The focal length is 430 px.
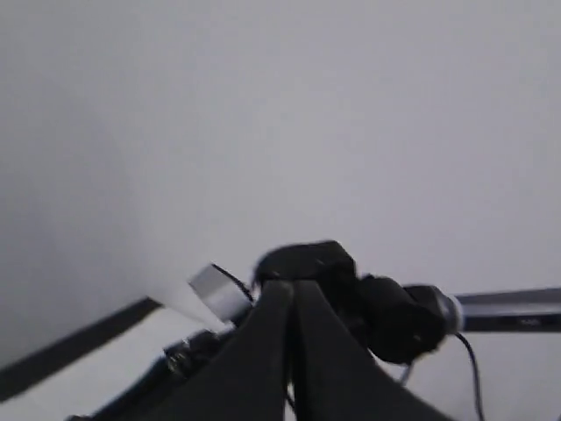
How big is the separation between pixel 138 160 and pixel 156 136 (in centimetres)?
6.6

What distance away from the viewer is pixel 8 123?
88.8 centimetres

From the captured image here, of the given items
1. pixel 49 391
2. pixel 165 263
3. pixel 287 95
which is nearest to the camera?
pixel 49 391

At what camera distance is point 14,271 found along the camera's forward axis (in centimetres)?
93.7

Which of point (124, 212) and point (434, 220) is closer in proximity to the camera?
point (434, 220)

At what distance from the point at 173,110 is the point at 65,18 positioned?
0.865ft

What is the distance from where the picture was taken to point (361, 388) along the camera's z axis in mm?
69

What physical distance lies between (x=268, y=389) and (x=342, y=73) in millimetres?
641

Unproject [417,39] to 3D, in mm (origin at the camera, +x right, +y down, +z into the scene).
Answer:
(193, -214, 616)

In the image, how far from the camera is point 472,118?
606 mm

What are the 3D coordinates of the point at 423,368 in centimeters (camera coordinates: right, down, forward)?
(23.0, 28.7, 70.6)

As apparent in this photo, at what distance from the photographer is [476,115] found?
1.979ft

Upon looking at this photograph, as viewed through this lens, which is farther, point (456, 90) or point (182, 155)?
point (182, 155)

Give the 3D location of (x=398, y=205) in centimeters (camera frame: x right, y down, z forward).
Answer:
(18.2, 2.2, 67.4)

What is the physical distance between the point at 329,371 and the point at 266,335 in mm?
17

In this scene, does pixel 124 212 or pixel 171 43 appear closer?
pixel 171 43

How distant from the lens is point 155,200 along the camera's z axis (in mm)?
860

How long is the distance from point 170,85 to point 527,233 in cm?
62.5

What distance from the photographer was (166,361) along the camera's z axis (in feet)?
1.087

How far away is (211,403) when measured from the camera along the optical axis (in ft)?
0.209

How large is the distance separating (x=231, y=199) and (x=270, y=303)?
27.56 inches

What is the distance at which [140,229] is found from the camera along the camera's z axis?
88.5 cm

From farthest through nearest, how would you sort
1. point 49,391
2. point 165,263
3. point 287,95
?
point 165,263 → point 287,95 → point 49,391
